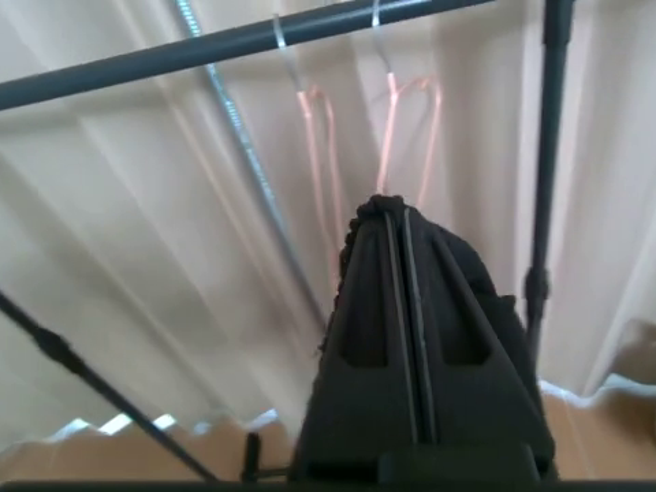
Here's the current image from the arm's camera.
Of point (401,66) and point (237,442), the one sitting further away is point (237,442).
The photo places point (178,377) at a depth of 128.1cm.
The real-world distance between point (207,294) and point (401,66) is approximately 56.4cm.
The distance between the camera and point (565,272) comes out to 90.7cm.
Of point (640,327) and point (338,183), nearest the camera position is point (338,183).
From where the picture was taken, point (207,294) is about 89.2cm away.
Measured point to point, point (178,377) and point (640,327) are 121.7cm apart.
